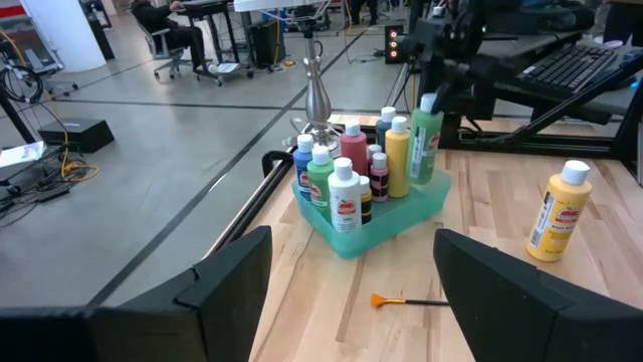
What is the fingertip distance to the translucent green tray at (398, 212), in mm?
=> 396 millimetres
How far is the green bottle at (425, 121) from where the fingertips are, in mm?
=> 423 millimetres
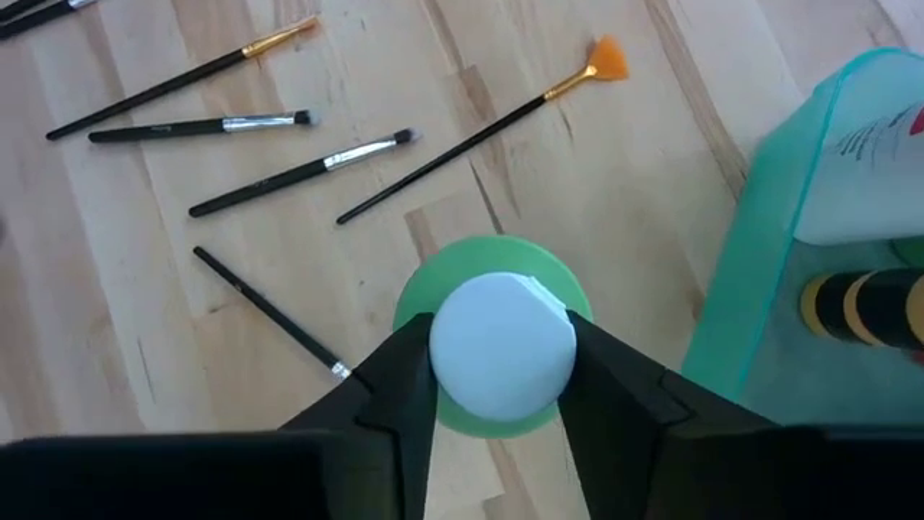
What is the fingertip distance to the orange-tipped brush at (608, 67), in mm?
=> 198 millimetres
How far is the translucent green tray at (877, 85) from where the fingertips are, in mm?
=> 191 millimetres
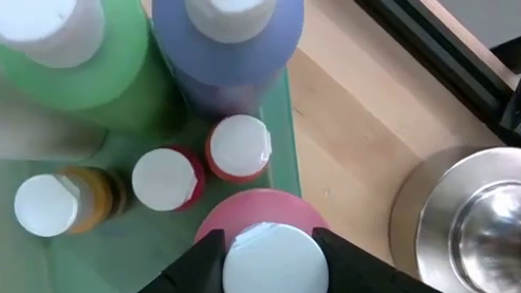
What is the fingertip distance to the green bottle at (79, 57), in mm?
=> 80 millimetres
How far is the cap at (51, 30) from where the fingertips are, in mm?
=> 84 millimetres
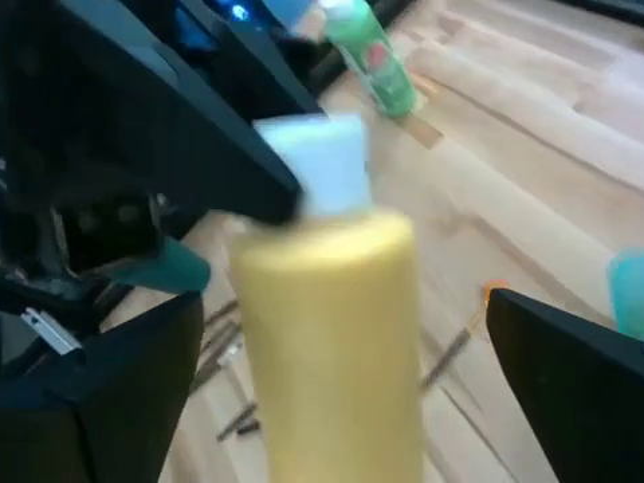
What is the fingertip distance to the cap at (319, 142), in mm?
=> 43 millimetres
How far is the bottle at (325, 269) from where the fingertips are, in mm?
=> 20 millimetres
